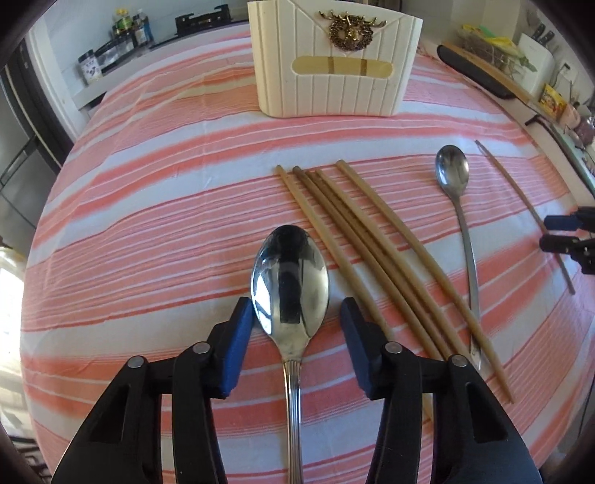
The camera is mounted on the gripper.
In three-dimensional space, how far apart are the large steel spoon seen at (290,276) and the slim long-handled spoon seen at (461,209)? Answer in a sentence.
The segment joining the large steel spoon seen at (290,276) and the slim long-handled spoon seen at (461,209) has a length of 15.0 centimetres.
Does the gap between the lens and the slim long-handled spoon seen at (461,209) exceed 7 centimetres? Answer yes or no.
yes
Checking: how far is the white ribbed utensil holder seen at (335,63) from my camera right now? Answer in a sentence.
The range from the camera to the white ribbed utensil holder seen at (335,63) is 15.1 centimetres.
